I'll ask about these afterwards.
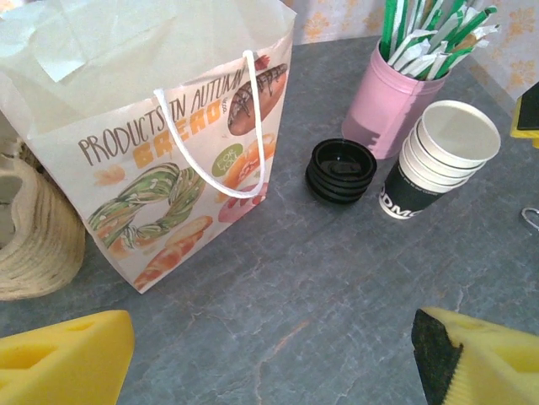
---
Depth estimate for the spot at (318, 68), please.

~0.647 m

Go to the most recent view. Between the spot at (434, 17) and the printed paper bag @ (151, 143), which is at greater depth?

The spot at (434, 17)

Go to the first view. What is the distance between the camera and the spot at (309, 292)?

~0.419 m

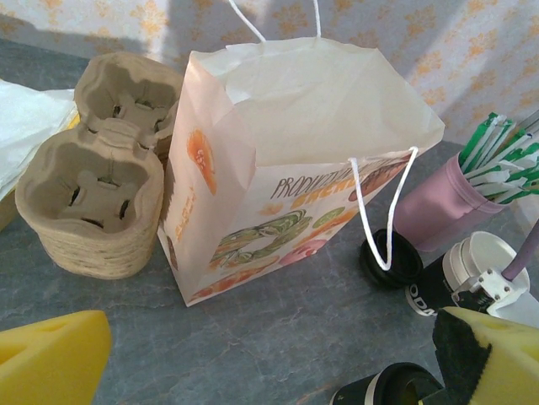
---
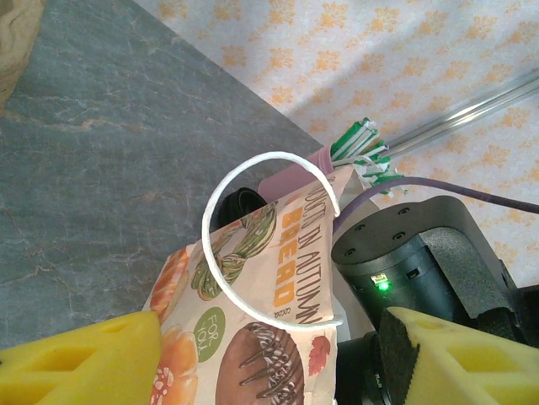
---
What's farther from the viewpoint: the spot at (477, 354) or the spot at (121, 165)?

The spot at (121, 165)

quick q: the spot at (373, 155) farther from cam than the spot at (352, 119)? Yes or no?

No

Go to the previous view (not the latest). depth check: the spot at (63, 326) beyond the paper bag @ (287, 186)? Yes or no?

No

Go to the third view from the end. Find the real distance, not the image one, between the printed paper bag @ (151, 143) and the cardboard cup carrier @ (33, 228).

~0.145 m

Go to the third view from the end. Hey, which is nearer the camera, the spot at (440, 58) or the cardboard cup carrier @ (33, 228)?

The cardboard cup carrier @ (33, 228)

